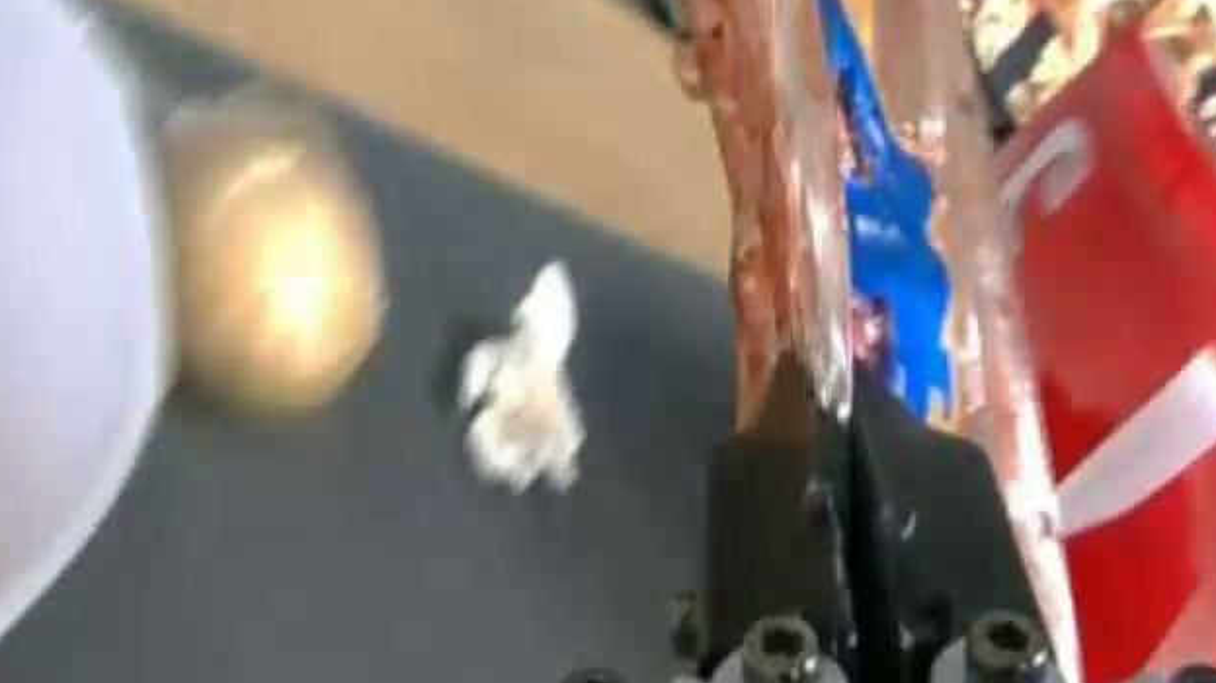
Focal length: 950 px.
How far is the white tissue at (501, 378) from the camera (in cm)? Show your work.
Physical span ≈ 4.8 cm
Endpoints: (462, 380), (565, 375)
Span in the image = √((565 − 462)² + (380 − 375)²) = 103 px
Depth = focal length × physical span ÷ span in the image = 950 × 4.8 ÷ 103 = 44.3 cm
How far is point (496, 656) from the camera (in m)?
0.366
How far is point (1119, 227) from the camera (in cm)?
36.7
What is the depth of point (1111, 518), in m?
0.375
